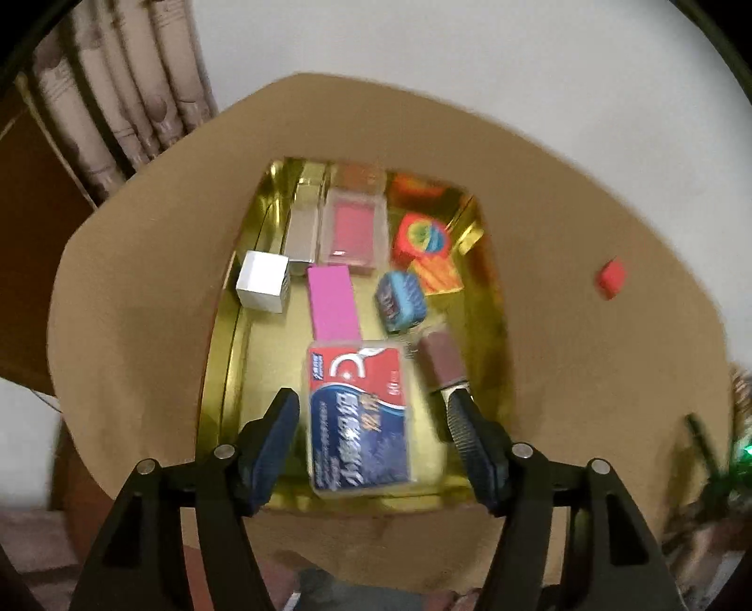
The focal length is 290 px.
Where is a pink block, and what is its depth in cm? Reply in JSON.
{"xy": [331, 303], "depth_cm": 18.2}
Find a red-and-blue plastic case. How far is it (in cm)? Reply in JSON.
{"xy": [359, 414], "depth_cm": 14.2}
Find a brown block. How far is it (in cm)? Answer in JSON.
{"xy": [442, 359], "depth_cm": 17.8}
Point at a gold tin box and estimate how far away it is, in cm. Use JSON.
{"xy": [234, 348], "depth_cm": 17.1}
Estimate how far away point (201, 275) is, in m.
0.190
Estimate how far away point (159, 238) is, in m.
0.198
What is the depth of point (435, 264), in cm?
19.9
